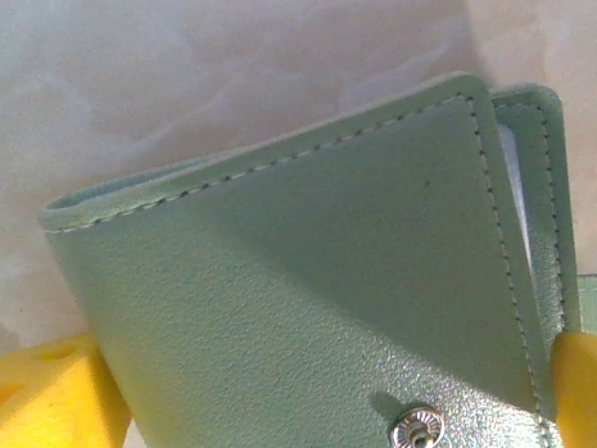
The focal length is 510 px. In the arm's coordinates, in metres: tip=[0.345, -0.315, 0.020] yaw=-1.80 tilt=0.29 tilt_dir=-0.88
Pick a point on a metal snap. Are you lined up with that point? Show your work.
Metal snap: pixel (416, 433)
Spot straight below the gripper: (342, 355)
Offset right in the picture ≈ 0.009 m
Offset up in the picture ≈ -0.005 m
Picture right, in the arm's axes = (cos(yaw), sin(yaw)) = (cos(-1.80), sin(-1.80)) = (-0.227, -0.974)
Picture up, in the arm's axes = (-sin(yaw), cos(yaw)) = (0.974, -0.227)
Move = offset right × picture right + offset up × picture up = 0.009 × (-0.227, -0.974) + (-0.005) × (0.974, -0.227) = (-0.007, -0.008) m
Target = tip + move = (0.345, -0.315) + (-0.007, -0.008) = (0.338, -0.323) m
Distance to move = √((-0.007)² + (-0.008)²) = 0.011 m
Lined up (within 0.02 m)? 0.011 < 0.02, so yes
